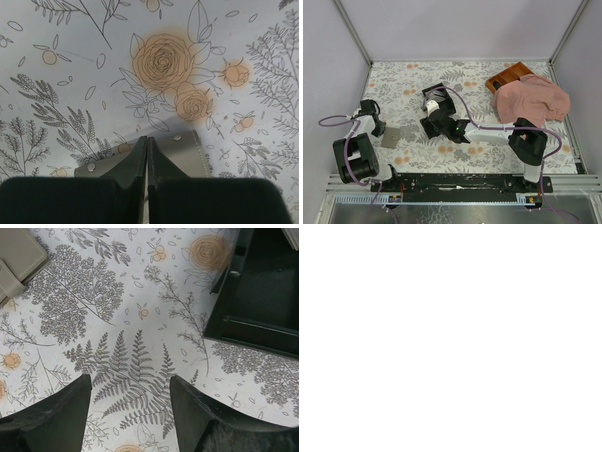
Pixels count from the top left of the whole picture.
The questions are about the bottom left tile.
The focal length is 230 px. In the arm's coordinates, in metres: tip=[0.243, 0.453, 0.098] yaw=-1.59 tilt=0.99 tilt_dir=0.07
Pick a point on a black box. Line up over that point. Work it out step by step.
Black box: pixel (283, 298)
Going straight down, the gripper lands at: (142, 379)
Offset right in the image ≈ 0.142 m
Offset up in the image ≈ 0.081 m
Image right, in the arm's axes = (cos(yaw), sin(yaw)) = (cos(-1.59), sin(-1.59)) = (-0.019, -1.000)
Image up, in the arm's axes = (-sin(yaw), cos(yaw)) = (1.000, -0.019)
Move = offset right × image right + offset up × image up = 0.142 × (-0.019, -1.000) + 0.081 × (1.000, -0.019) = (0.078, -0.144) m
Target = tip + move = (0.243, 0.453) + (0.078, -0.144) = (0.321, 0.309) m
Length of the move = √(0.078² + (-0.144)²) = 0.164 m
Lined up to begin with (within 0.02 m)? 0.164 ≥ 0.02, so no
